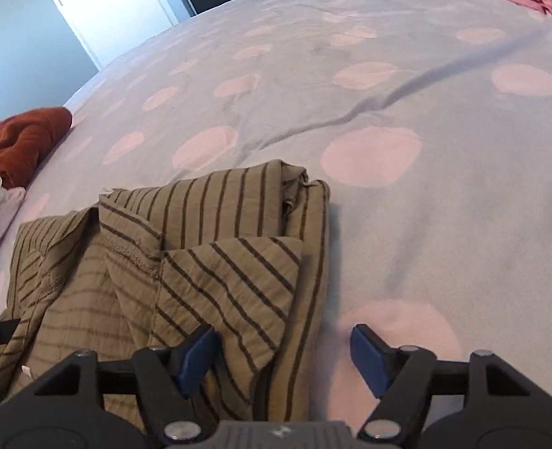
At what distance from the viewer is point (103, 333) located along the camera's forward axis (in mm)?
161

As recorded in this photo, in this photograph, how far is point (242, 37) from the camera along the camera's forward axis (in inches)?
24.52

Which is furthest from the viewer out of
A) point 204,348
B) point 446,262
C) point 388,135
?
point 388,135

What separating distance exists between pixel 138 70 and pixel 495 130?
3.027ft

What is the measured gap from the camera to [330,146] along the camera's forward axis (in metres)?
0.252

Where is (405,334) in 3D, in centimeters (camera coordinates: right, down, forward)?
(5.8, 4.9, 14.0)

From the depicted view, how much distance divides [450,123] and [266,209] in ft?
0.514

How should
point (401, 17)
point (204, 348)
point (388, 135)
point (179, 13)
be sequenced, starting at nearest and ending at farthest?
point (204, 348), point (388, 135), point (401, 17), point (179, 13)

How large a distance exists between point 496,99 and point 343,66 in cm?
18.0

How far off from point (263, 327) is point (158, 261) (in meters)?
0.067

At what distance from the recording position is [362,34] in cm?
41.3

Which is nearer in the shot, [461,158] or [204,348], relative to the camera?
[204,348]

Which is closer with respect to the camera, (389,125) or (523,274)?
(523,274)

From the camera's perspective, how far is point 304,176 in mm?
200

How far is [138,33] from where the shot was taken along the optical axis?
223.6 cm

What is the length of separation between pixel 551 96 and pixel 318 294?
0.870 ft

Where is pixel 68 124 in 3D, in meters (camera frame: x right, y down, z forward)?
(-0.498, -0.249, 0.684)

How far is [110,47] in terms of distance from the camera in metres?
2.305

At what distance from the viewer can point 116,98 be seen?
698mm

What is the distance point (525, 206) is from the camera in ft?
0.510

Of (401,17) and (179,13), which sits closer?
(401,17)

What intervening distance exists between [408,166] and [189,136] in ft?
0.805

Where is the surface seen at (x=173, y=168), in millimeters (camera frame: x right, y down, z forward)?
(-102, -56, 325)
